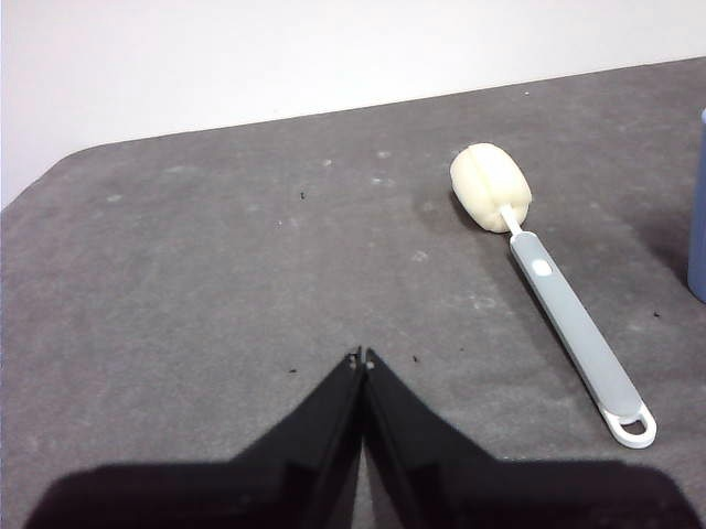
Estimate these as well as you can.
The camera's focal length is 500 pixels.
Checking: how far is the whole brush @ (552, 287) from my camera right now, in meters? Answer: 0.302 m
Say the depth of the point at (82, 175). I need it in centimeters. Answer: 62.9 cm
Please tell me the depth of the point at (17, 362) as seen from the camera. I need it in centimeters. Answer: 33.4 cm
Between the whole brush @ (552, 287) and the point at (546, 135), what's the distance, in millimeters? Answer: 313 mm
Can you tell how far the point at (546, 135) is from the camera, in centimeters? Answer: 55.7 cm
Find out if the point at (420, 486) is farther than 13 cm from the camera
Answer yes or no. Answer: no
